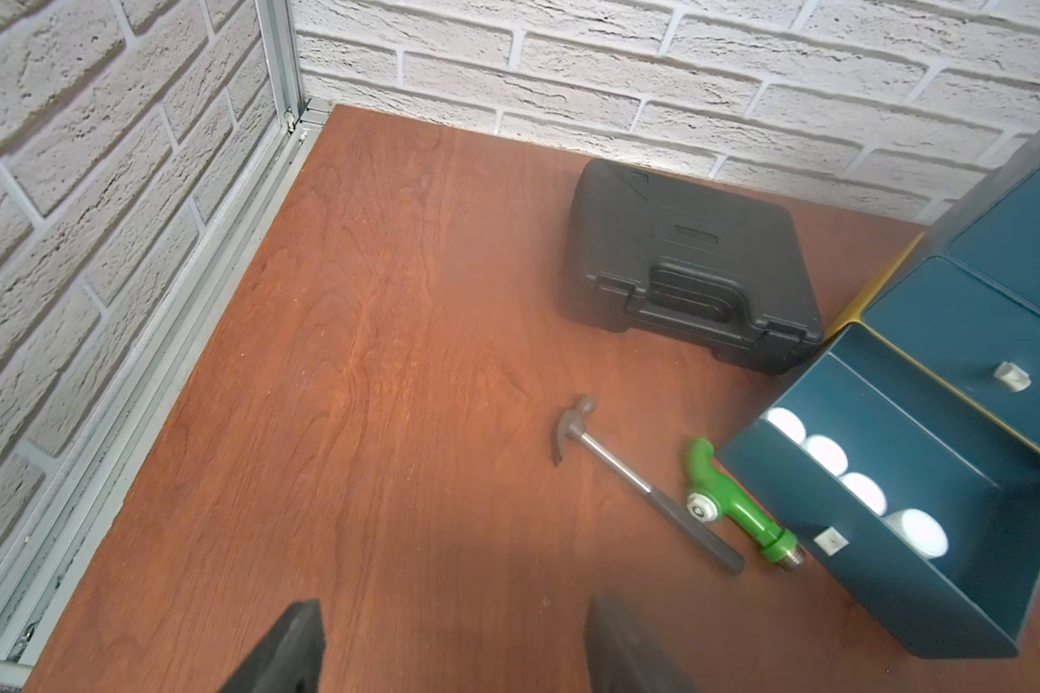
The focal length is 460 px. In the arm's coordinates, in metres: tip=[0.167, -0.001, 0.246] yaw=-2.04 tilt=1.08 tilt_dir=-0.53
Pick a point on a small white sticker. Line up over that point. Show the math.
Small white sticker: pixel (831, 540)
Where the gripper would land: (413, 662)
Gap right in the image ≈ 0.308 m
Gap up in the image ≈ 0.073 m
Image right, in the arm's axes = (cos(yaw), sin(yaw)) = (cos(-2.04), sin(-2.04)) = (-0.452, -0.892)
Image up, in the arm's axes = (-sin(yaw), cos(yaw)) = (0.892, -0.452)
Move = gap right × image right + gap up × image up = 0.308 × (-0.452, -0.892) + 0.073 × (0.892, -0.452) = (-0.074, -0.308) m
Target = tip + move = (0.167, -0.001) + (-0.074, -0.308) = (0.093, -0.309) m
Distance to move = √((-0.074)² + (-0.308)²) = 0.317 m
Lined up before moving (within 0.02 m)? 0.317 ≥ 0.02, so no
